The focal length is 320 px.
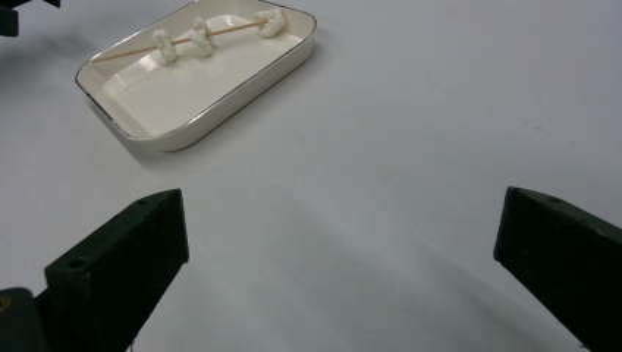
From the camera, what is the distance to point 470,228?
0.416 feet

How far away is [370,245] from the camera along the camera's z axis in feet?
0.428

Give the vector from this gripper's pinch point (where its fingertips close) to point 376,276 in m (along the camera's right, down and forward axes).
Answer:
(0.016, 0.032, 0.009)

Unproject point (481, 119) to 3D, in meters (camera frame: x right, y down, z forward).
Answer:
(0.088, -0.029, 0.162)

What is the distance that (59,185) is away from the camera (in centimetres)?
19.2

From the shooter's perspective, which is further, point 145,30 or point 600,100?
point 145,30

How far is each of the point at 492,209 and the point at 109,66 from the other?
0.292 meters

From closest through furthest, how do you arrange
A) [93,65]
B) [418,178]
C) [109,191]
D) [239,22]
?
1. [418,178]
2. [109,191]
3. [93,65]
4. [239,22]

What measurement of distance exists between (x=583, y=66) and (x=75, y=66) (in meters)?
0.389

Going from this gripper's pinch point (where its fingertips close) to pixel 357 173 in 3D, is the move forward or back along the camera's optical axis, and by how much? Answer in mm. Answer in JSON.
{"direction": "forward", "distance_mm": 42}

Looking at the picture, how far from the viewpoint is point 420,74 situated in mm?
194

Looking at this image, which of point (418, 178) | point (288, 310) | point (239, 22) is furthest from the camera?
point (239, 22)

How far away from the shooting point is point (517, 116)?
0.159 meters

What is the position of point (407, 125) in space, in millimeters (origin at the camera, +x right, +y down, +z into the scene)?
(51, -27, 169)

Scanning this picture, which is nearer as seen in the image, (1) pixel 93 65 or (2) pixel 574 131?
(2) pixel 574 131

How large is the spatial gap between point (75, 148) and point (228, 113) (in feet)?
0.363

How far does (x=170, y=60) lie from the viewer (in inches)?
10.26

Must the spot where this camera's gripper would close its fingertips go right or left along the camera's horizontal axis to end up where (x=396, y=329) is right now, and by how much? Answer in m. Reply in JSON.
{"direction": "right", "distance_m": 0.021}

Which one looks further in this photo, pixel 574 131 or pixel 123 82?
pixel 123 82

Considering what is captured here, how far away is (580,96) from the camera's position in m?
0.160

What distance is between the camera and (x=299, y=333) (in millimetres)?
114

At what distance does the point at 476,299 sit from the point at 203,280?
106 millimetres

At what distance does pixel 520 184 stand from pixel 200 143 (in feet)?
0.549

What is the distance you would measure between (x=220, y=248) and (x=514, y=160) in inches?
5.42

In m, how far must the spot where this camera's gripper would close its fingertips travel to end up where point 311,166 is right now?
0.053

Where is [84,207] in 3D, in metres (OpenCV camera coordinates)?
(-0.125, 0.018, 0.175)

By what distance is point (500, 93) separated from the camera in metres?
0.171
